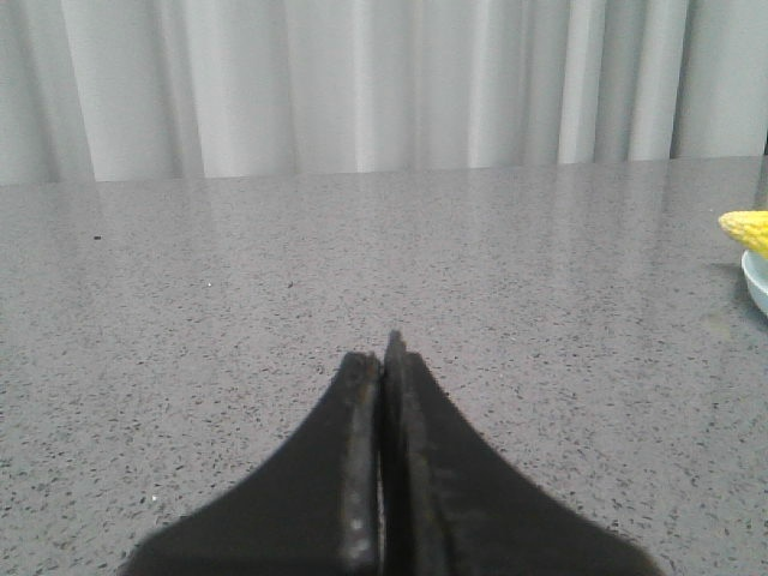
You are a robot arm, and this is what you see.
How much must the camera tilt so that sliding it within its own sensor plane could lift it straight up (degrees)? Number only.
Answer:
24
